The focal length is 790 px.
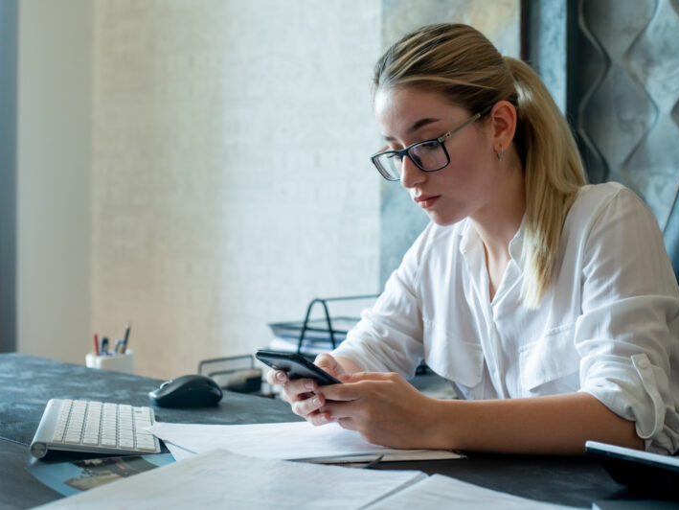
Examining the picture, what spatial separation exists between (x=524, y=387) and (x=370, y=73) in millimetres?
1491

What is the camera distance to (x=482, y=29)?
78.0 inches

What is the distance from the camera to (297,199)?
2.71m

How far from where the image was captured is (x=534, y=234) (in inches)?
48.9

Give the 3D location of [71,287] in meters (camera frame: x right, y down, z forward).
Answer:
(-1.12, 0.13, 3.30)

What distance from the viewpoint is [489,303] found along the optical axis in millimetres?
1324

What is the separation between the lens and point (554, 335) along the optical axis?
3.94 ft

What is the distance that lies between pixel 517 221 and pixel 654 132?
0.68 metres

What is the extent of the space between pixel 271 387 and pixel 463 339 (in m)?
0.94

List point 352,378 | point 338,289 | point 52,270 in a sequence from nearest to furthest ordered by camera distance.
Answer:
1. point 352,378
2. point 338,289
3. point 52,270

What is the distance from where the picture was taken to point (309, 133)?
2675 mm

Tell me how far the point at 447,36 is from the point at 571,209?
0.34 metres

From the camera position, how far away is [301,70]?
106 inches

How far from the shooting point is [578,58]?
1.91 m

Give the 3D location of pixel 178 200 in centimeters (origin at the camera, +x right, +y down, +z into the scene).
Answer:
(-62, -21, 306)

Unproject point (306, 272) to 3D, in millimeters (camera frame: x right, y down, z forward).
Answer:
(-111, 61, 2700)

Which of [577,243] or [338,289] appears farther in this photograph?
[338,289]

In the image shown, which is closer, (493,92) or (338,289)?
(493,92)

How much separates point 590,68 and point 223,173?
1.46 metres

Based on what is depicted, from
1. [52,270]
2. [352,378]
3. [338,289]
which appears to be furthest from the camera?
[52,270]

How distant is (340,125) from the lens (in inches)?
103

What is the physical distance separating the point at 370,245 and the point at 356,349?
1187mm

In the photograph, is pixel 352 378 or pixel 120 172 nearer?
pixel 352 378
